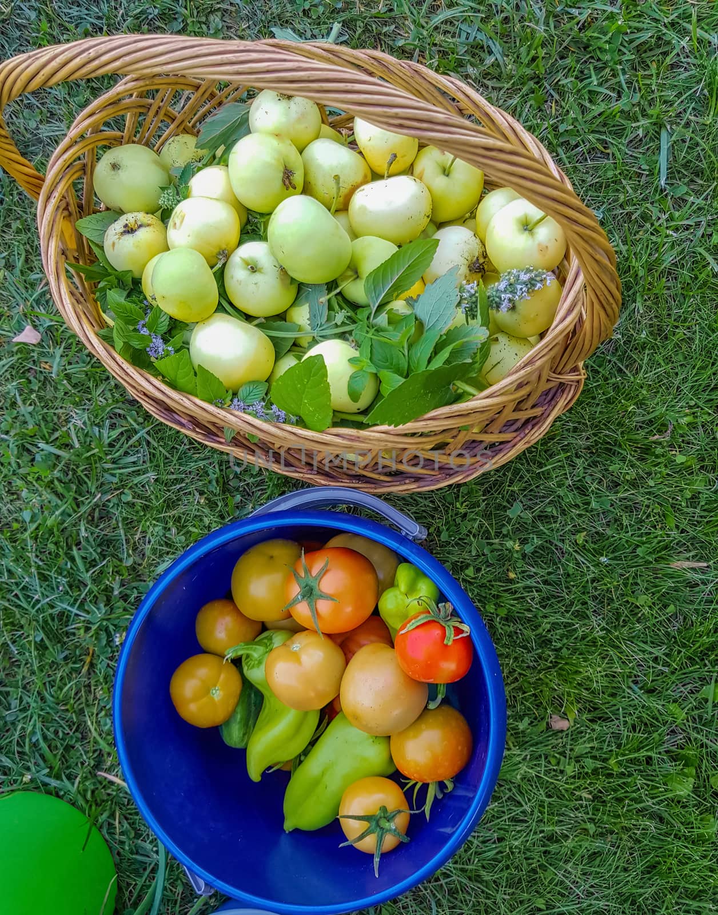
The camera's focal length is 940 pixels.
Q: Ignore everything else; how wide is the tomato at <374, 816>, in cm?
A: 5.0 cm
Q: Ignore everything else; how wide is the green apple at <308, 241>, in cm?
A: 6.3 cm
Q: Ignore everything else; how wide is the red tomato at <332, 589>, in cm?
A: 6.7 cm
